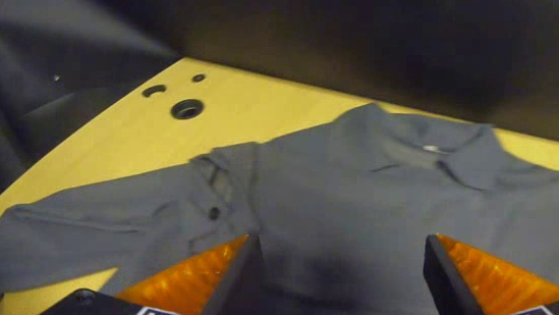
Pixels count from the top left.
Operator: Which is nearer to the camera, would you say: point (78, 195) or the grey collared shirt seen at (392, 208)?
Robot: the grey collared shirt seen at (392, 208)
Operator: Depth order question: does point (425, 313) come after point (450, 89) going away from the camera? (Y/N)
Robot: N
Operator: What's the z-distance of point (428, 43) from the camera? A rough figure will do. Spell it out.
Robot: three hundred ten millimetres
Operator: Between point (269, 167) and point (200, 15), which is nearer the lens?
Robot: point (269, 167)
